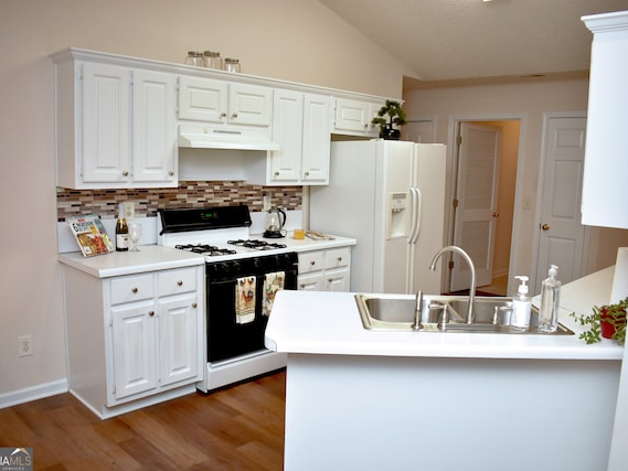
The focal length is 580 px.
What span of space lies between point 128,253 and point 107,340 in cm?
64

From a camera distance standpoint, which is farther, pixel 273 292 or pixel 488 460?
pixel 273 292

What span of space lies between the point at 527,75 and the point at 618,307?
3.90 meters

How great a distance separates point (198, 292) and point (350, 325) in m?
1.63

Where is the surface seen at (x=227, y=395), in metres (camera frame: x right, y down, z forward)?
(-0.56, 1.04, 3.76)

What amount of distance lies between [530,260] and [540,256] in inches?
4.5

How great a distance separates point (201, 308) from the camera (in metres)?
3.68

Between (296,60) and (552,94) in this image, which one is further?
(552,94)

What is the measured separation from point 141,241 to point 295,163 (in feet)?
4.33

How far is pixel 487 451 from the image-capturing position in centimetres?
230

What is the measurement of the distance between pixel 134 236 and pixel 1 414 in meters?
1.30

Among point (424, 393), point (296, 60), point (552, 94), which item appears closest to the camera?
point (424, 393)

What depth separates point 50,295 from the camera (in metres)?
3.62

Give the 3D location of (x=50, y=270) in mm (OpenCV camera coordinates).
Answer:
(-1650, 221, 3610)

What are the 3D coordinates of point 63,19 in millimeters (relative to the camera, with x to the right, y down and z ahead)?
(-1521, -1314, 3504)

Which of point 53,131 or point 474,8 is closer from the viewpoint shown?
point 53,131

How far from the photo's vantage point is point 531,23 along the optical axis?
4.64m

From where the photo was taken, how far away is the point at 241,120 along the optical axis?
4.09m

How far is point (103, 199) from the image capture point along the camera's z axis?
12.4 feet

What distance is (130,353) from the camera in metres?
3.37

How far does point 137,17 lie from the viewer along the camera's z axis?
3.82m

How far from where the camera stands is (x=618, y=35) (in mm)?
2100

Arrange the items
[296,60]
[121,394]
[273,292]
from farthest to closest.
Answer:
1. [296,60]
2. [273,292]
3. [121,394]
